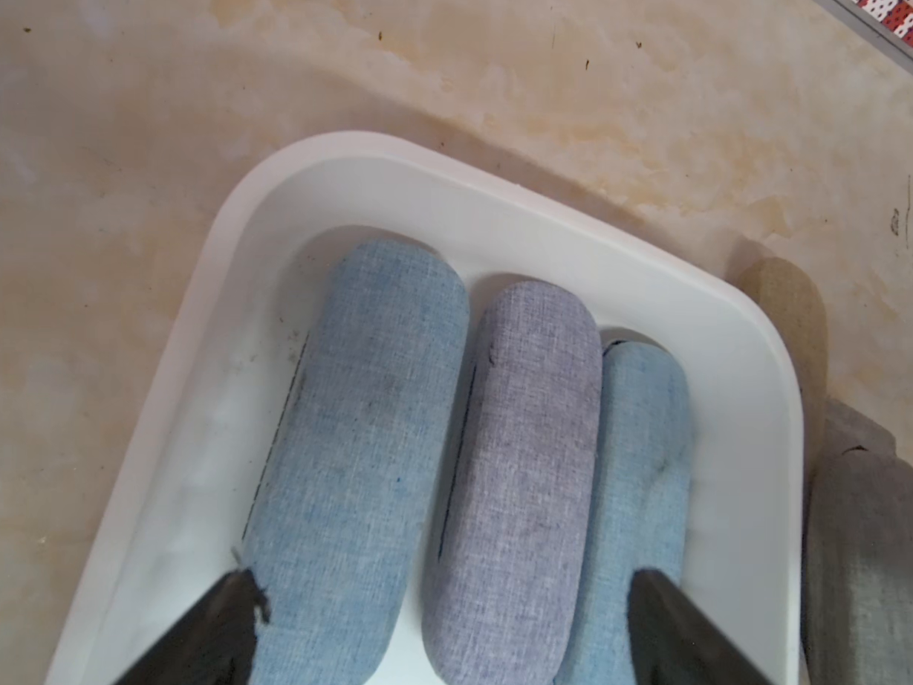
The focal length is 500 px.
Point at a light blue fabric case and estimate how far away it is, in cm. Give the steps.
Location: (345, 495)
Endpoints: (271, 451), (432, 499)
Apparent size = √((432 - 271)² + (499 - 451)²) = 168 px
True size ≈ 6.1 cm
Depth = focal length × true size / apparent size = 500 × 6.1 / 168 = 18.2 cm
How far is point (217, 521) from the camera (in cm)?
19.3
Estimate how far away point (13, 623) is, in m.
0.169
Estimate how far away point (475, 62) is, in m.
0.274
